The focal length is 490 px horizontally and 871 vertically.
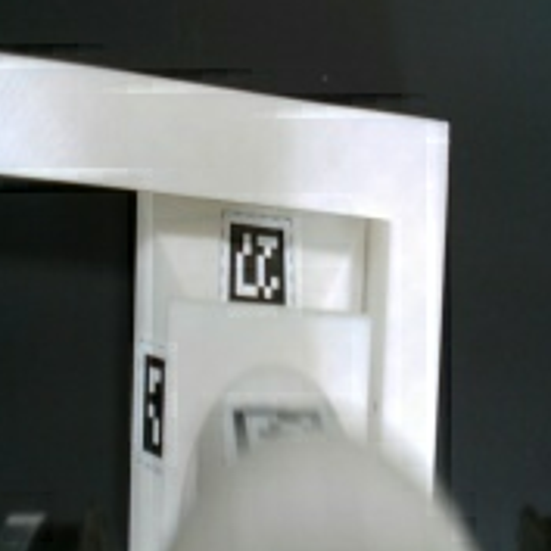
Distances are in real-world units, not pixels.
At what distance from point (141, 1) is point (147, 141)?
0.144 ft

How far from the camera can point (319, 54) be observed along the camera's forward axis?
0.190 metres

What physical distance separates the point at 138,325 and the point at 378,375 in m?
0.085

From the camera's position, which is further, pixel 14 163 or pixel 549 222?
pixel 549 222

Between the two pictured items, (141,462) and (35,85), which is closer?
(35,85)

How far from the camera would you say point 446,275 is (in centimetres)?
20.1

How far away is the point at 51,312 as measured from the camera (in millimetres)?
182

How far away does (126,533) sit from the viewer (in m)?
0.189

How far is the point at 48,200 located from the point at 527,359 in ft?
0.639

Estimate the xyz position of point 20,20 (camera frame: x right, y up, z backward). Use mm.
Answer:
(-90, 51, -176)

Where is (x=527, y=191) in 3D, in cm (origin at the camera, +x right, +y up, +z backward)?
(10.5, 2.0, -20.4)

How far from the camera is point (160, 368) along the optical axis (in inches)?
6.73

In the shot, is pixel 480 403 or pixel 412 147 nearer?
pixel 412 147

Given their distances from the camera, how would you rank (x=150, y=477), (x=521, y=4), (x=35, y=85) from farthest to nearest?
(x=521, y=4) > (x=150, y=477) > (x=35, y=85)

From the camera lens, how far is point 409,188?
166 millimetres

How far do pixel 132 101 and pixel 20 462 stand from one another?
9.1 cm

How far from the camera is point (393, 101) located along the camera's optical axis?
0.639 ft

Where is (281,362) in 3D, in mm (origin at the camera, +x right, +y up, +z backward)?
(2, -13, -130)

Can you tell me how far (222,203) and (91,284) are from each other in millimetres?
52

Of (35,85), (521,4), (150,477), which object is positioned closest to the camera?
(35,85)

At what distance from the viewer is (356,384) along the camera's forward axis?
134mm

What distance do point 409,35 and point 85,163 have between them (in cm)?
12.4

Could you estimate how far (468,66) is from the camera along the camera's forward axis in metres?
0.198
